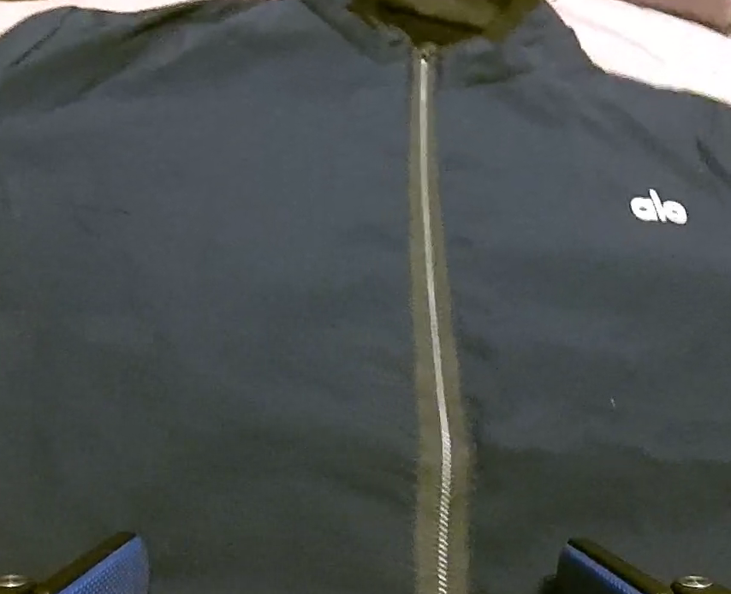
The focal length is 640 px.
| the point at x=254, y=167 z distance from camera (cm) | 22.0 |
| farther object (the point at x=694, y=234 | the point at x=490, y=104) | point at x=490, y=104 |
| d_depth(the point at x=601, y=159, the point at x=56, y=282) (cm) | 9.3 |
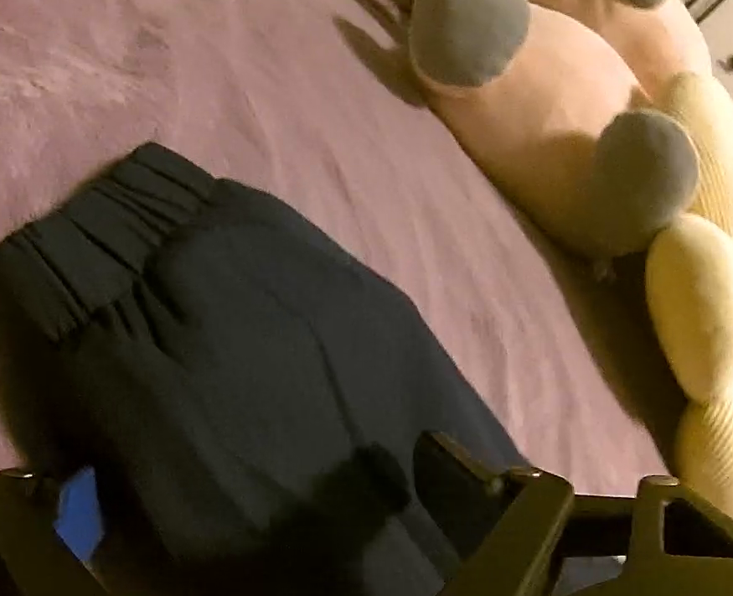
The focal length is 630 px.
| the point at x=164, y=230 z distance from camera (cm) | 15.0 |
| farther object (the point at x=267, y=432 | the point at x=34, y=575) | point at x=267, y=432 |
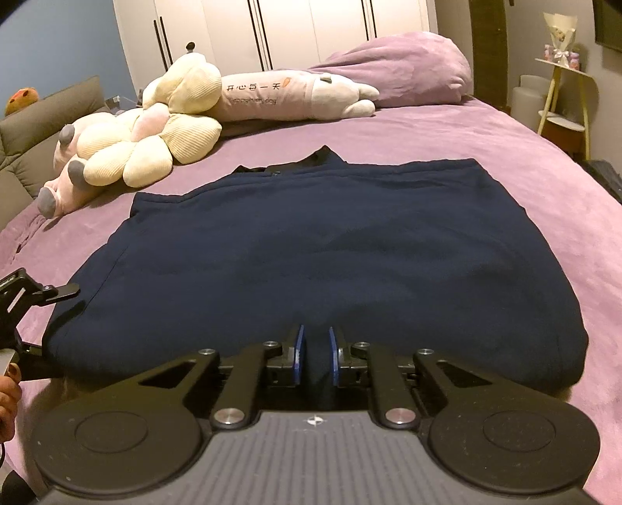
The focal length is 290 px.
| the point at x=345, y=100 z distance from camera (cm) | 67.1 |
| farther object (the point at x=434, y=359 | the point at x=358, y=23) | point at x=358, y=23 |
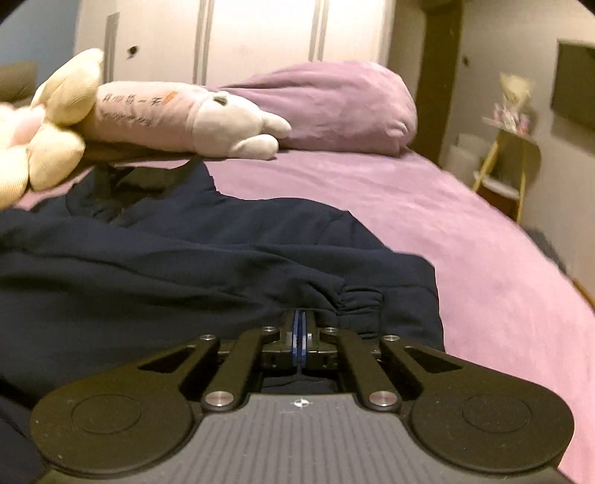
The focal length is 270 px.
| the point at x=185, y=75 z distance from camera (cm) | 157.5 |
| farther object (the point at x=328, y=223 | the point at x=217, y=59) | point at x=217, y=59 |
